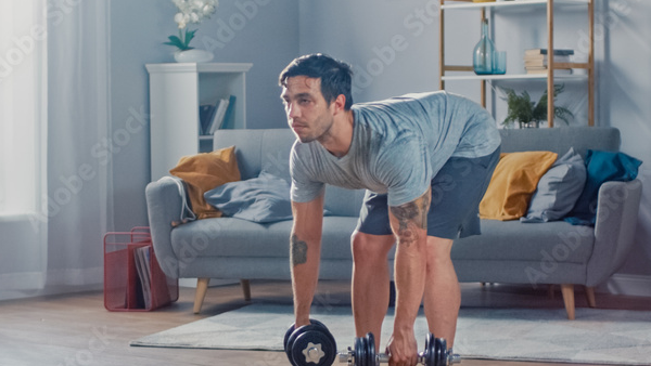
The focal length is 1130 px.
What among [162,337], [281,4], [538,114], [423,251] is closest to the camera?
[423,251]

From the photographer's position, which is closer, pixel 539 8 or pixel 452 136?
pixel 452 136

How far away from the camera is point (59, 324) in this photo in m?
4.69

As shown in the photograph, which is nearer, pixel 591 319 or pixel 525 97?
pixel 591 319

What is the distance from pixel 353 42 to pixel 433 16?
56cm

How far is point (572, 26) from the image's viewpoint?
18.6 ft

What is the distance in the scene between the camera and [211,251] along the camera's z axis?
4916 mm

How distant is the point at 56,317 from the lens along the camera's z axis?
4.85 meters

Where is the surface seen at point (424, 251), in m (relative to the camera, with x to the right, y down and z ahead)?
(0.26, 0.18, 2.95)

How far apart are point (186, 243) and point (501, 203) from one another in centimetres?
138

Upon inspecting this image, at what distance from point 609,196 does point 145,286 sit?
2047mm

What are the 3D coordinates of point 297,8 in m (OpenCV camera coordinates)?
(-0.17, -1.06, 6.78)

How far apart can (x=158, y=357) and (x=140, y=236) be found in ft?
5.80

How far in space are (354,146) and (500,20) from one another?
3.23 metres

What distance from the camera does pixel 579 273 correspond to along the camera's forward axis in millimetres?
4575

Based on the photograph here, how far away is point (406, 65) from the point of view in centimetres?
628

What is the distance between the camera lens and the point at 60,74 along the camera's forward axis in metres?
5.53

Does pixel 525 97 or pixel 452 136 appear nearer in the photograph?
pixel 452 136

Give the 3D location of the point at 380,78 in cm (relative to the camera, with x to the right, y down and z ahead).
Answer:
(31, -59, 639)

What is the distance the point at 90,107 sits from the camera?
5.67 m

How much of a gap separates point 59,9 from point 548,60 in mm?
2393

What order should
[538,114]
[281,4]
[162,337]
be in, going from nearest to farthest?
[162,337] < [538,114] < [281,4]

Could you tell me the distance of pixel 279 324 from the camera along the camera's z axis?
459 centimetres
